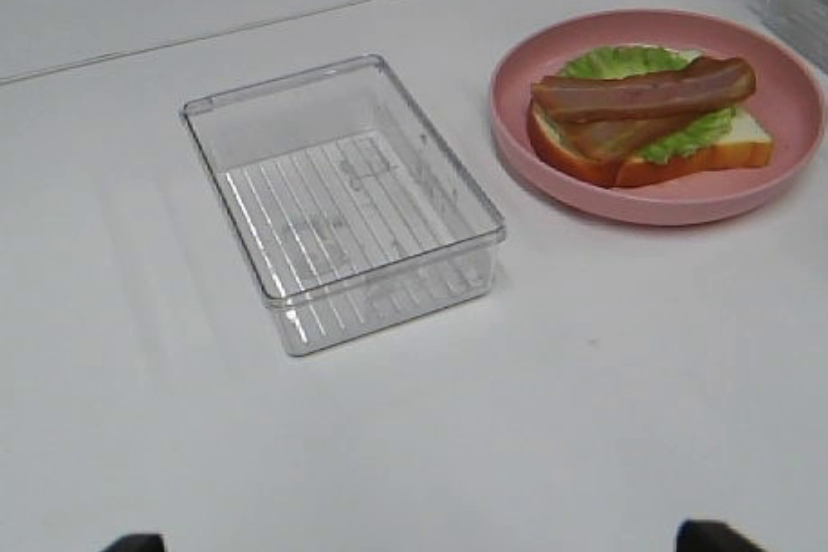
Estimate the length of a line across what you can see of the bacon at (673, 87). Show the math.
Actual span ≈ 13.3 cm
Endpoints: (539, 105), (754, 77)
Span in the image = sqrt((754 - 539)^2 + (105 - 77)^2) = 217 px
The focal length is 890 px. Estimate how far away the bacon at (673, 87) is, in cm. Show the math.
Distance from the camera = focal length * actual span / span in the image = 890 * 13.3 / 217 = 54.5 cm
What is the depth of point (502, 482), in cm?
42.0
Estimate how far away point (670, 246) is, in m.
0.523
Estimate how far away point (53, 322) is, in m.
0.497
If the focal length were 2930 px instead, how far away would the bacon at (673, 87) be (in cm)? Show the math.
Distance from the camera = focal length * actual span / span in the image = 2930 * 13.3 / 217 = 179.6 cm
